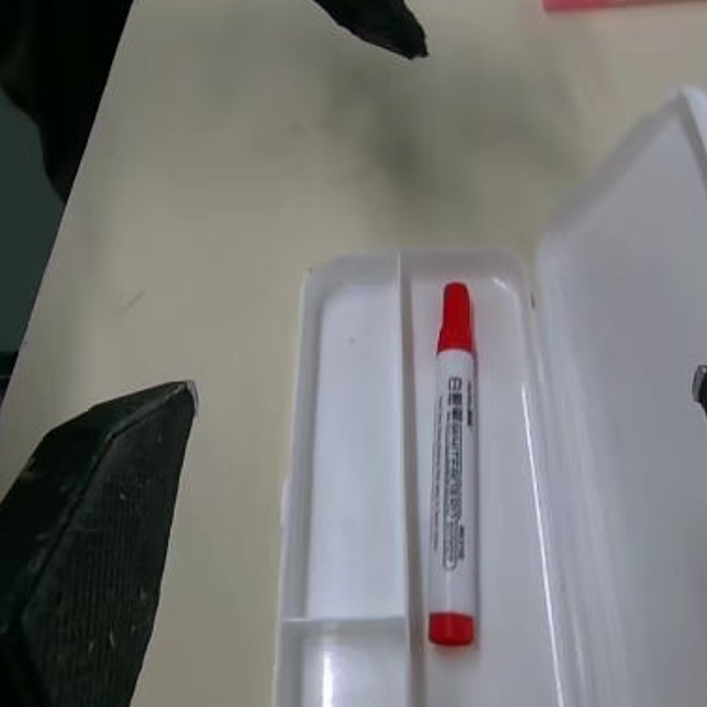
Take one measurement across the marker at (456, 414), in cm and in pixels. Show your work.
True span: about 13.4 cm
Endpoints: (451, 646), (460, 283)
Apparent span = sqrt((460 - 451)^2 + (646 - 283)^2) = 363 px
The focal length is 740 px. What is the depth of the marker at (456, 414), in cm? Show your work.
Distance from the camera = focal length * true span / apparent span = 740 * 13.4 / 363 = 27.3 cm
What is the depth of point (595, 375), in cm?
25.0
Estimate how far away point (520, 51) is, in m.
0.40
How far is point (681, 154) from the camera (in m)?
0.20
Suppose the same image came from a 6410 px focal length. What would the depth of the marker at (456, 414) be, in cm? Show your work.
Distance from the camera = focal length * true span / apparent span = 6410 * 13.4 / 363 = 236.6 cm
